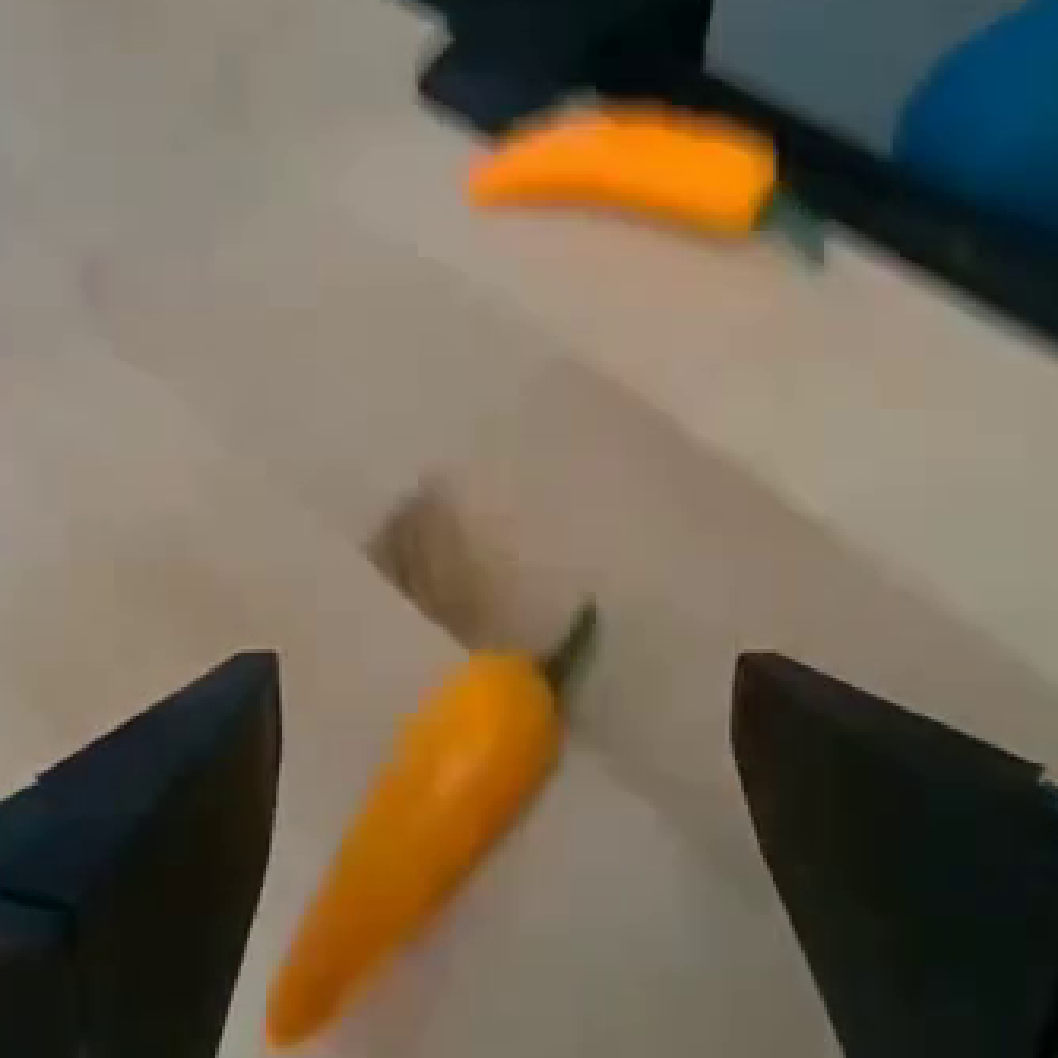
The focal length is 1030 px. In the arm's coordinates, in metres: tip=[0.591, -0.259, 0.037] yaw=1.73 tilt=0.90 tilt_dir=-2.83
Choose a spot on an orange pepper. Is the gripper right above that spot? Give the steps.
Orange pepper: at (416, 806)
Where the gripper would land: (538, 768)
Gap right in the image: about -0.015 m
Gap up in the image: about -0.005 m
Image right, in the arm's axes = (cos(yaw), sin(yaw)) = (cos(1.73), sin(1.73)) = (-0.159, 0.987)
Image up, in the arm's axes = (-sin(yaw), cos(yaw)) = (-0.987, -0.159)
Move = gap right * image right + gap up * image up = -0.015 * (-0.159, 0.987) + (-0.005) * (-0.987, -0.159) = (0.007, -0.014) m
Target = tip + move = (0.591, -0.259) + (0.007, -0.014) = (0.598, -0.273) m
Distance to move = sqrt(0.007^2 + (-0.014)^2) = 0.016 m
Lined up (within 0.02 m)? 0.016 < 0.02, so yes
